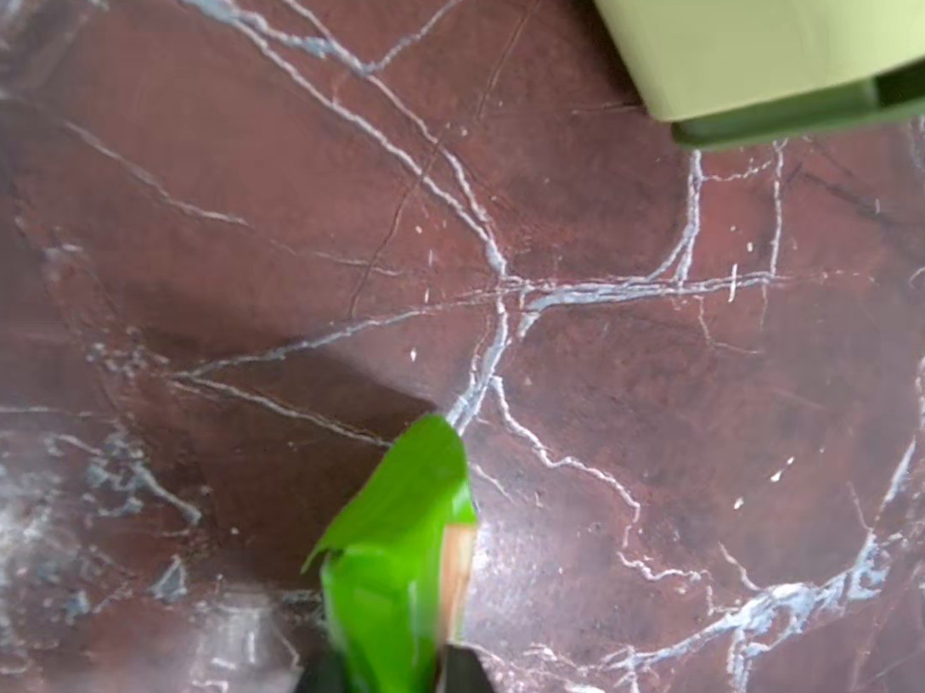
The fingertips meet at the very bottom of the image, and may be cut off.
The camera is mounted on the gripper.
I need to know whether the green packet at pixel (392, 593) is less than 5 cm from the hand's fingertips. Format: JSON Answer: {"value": true}
